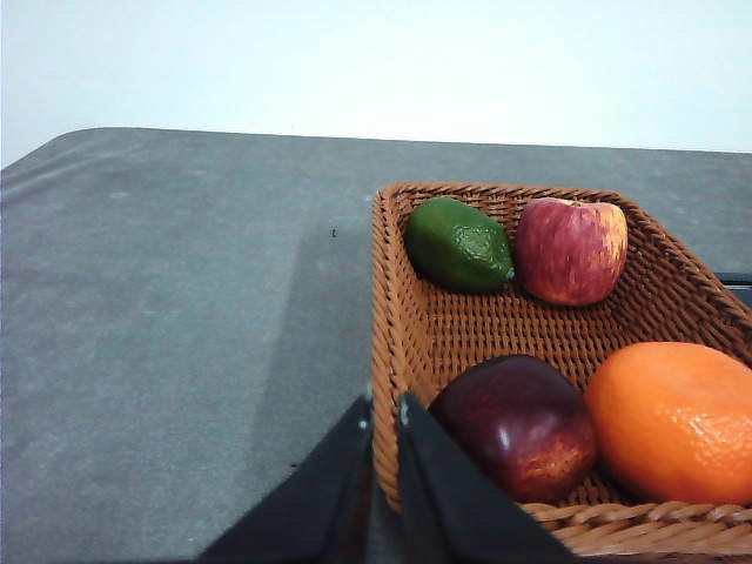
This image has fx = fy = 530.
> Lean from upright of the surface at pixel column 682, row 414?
62 deg
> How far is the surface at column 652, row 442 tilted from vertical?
26 deg
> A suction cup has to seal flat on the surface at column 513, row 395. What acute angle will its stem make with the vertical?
11 deg
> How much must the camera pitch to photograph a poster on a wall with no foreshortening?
32 deg
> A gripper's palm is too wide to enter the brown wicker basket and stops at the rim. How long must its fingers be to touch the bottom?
2in
